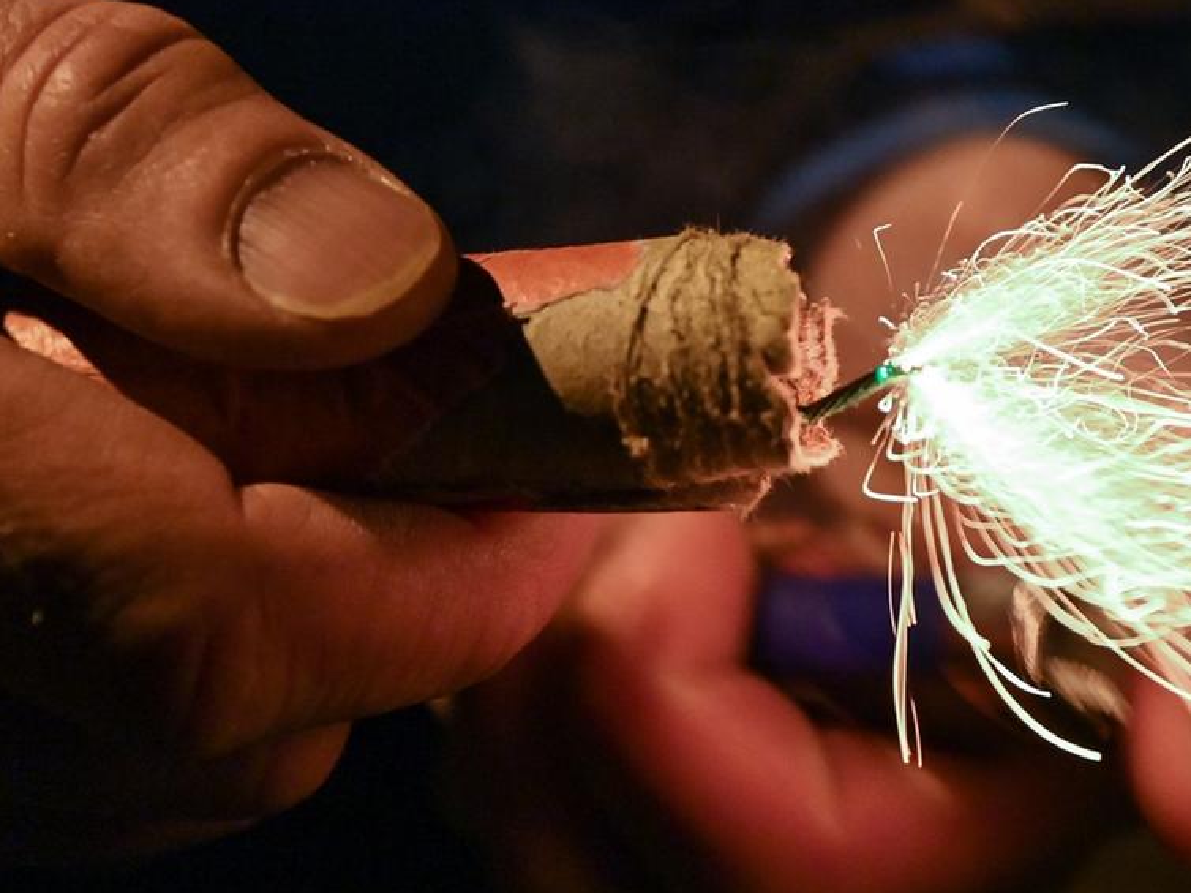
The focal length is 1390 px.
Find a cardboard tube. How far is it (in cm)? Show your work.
Pixel: (529, 383)
Edges: (29, 348), (833, 369)
Span in the image = √((833 - 29)² + (369 - 348)²) = 804 px
True span ≈ 6.8 cm
Depth = focal length · true span / span in the image = 1390 · 6.8 / 804 = 11.8 cm
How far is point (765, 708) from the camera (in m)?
0.168
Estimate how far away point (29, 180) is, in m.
0.112
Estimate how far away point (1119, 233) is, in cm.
14.7
